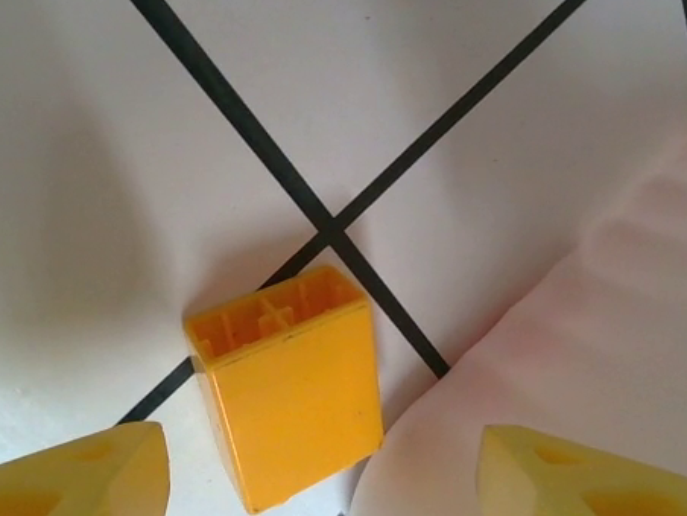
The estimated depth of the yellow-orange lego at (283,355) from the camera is 102 millimetres.
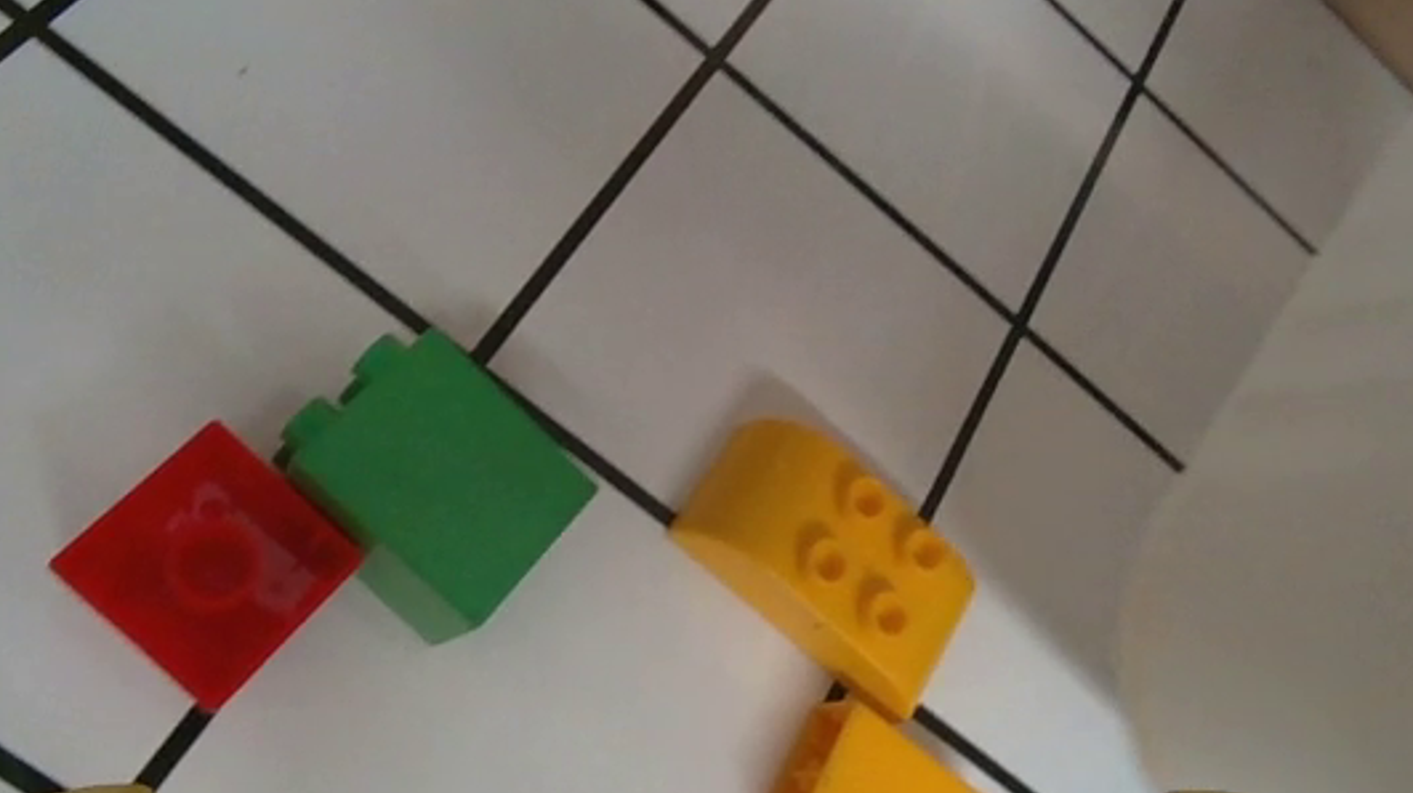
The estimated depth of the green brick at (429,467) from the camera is 165 millimetres.
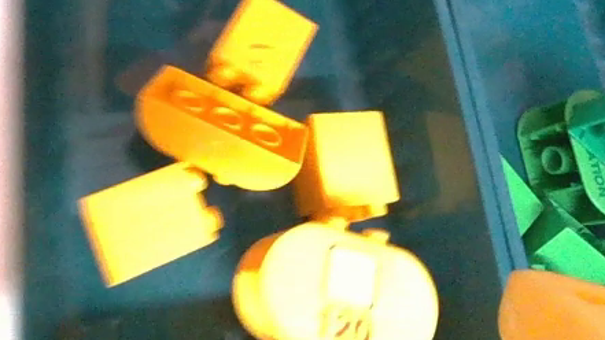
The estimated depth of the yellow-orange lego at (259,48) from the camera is 225 millimetres.
